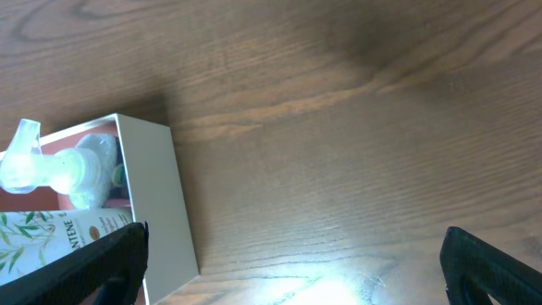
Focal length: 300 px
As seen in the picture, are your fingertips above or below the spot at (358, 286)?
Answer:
The fingertips appear above the spot at (358, 286) in the picture.
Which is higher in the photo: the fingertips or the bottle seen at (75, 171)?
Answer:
In the photo, the bottle seen at (75, 171) appears higher than the fingertips.
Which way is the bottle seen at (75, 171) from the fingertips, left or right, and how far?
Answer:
Something like 8in left.
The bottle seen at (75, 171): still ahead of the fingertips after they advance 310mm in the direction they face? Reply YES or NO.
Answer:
NO
